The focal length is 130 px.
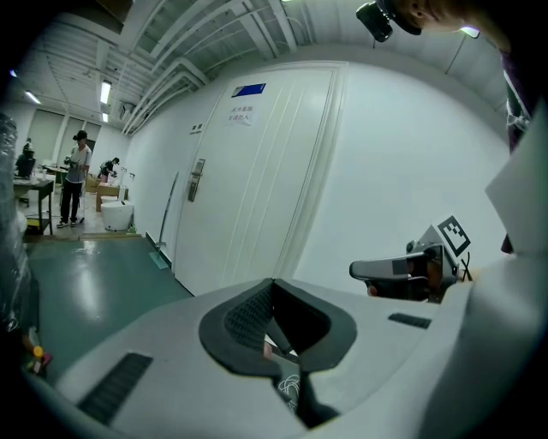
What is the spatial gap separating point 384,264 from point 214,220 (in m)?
0.89

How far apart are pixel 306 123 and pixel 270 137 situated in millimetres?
232

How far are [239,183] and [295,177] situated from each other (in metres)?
0.35

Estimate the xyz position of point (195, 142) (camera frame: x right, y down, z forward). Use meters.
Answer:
(-0.745, -0.722, 1.008)

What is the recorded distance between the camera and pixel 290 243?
66.0 centimetres

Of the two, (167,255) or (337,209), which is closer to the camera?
(337,209)

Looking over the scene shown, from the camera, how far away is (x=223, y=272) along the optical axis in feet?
2.67

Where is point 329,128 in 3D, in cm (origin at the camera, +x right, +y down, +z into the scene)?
(30.1, -50.0, 59.4)

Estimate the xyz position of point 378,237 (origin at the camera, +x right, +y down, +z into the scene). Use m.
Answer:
(0.496, 0.087, 0.513)

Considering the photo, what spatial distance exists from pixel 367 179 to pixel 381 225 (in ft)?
0.76

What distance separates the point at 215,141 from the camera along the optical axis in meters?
0.85

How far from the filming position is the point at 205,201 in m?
0.87

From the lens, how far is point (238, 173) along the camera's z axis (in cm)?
77.4

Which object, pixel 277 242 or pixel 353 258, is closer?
pixel 353 258

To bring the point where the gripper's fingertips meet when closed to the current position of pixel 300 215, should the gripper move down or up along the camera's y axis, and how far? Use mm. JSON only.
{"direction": "up", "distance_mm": 70}

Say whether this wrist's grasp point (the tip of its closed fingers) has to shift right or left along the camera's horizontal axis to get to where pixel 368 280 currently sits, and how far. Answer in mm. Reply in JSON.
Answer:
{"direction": "right", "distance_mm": 116}

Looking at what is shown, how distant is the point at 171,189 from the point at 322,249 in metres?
1.45

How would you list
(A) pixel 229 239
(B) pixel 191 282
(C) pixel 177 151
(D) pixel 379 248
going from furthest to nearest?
(C) pixel 177 151 → (B) pixel 191 282 → (A) pixel 229 239 → (D) pixel 379 248

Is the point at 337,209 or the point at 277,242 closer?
the point at 337,209

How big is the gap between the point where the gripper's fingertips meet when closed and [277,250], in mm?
591

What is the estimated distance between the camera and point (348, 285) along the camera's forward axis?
55.1 centimetres

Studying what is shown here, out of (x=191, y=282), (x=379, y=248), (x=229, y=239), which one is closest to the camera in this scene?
(x=379, y=248)

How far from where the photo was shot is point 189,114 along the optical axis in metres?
1.11

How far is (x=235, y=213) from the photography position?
777 millimetres

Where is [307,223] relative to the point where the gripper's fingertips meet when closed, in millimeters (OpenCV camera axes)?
(158, -31, 519)

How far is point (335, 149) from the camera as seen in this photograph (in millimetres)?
588

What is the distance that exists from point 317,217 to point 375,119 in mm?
662
